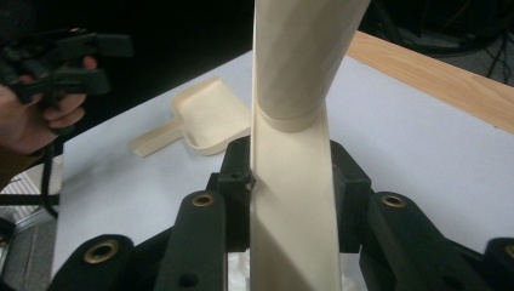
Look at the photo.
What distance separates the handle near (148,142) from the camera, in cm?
It's about 38.7 centimetres away.
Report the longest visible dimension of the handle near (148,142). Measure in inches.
Roughly 3.1 inches.
